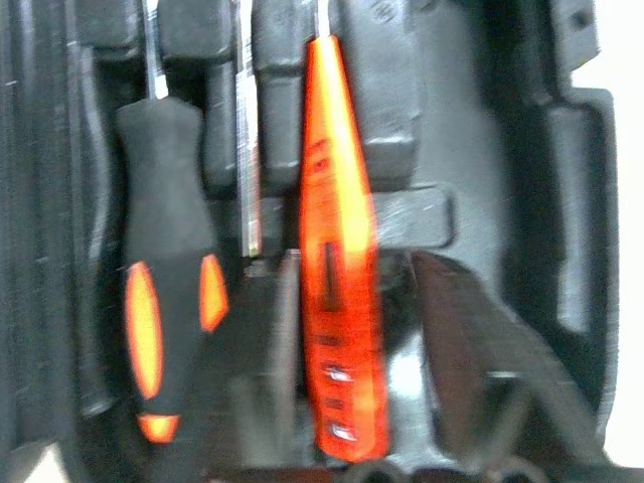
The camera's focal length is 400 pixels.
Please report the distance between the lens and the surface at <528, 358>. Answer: 2.6 in.
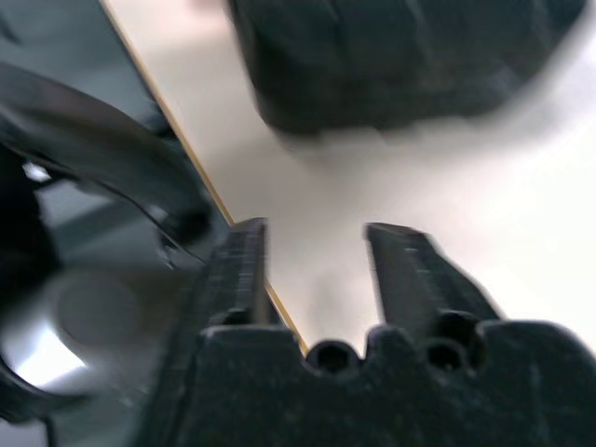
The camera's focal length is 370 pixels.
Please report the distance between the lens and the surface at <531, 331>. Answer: 2.5 in.
